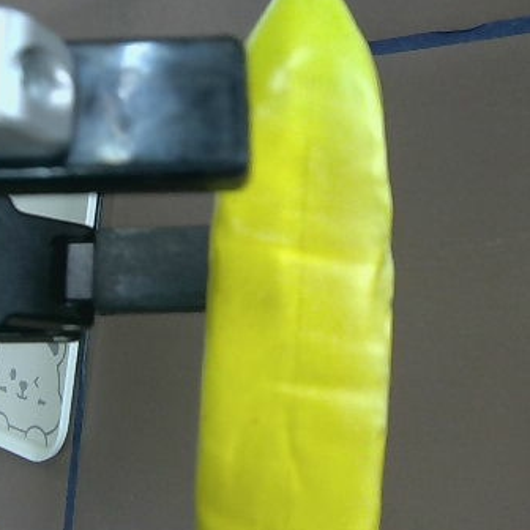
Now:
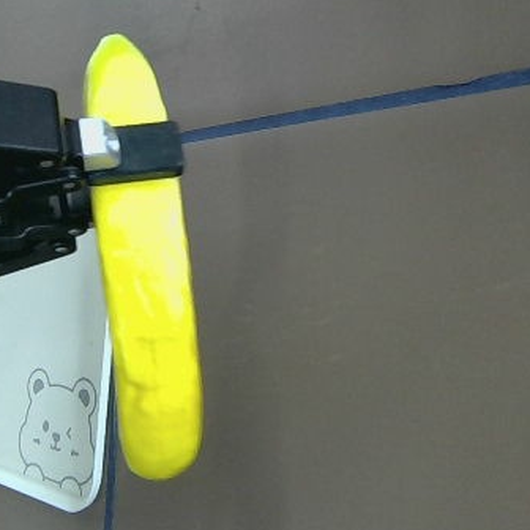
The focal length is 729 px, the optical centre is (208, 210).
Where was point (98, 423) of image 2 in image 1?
[66, 372]
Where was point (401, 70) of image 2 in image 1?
[401, 14]
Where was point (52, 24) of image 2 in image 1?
out of view
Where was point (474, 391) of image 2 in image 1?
[457, 351]
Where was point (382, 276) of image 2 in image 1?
hidden
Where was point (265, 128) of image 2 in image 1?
hidden
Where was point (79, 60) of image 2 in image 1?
out of view
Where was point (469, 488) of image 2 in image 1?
[446, 449]
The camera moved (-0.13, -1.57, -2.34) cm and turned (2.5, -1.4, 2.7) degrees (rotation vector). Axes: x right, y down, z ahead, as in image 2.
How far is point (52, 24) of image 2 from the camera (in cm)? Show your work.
Match in image 1: out of view, so can't triangulate
Depth ~ 75.4 cm
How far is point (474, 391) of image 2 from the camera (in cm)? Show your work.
Match in image 1: (457, 351)
Lens distortion: small
With the camera's turn undone = (457, 351) rotated by (-2.5, 1.4, -2.7) degrees = (487, 373)
Shift in y = 373 - 391 = -18 px
Pixels from centre = 373 - 210 = 163 px
Depth = (focal length * move down - pixels from centre * move ahead) / shift = (729 * (-1.57) - 163 * (-2.34)) / (-18) = (-1144.53 - (-381.42)) / (-18) = -763.11 / (-18) = 42.4 cm
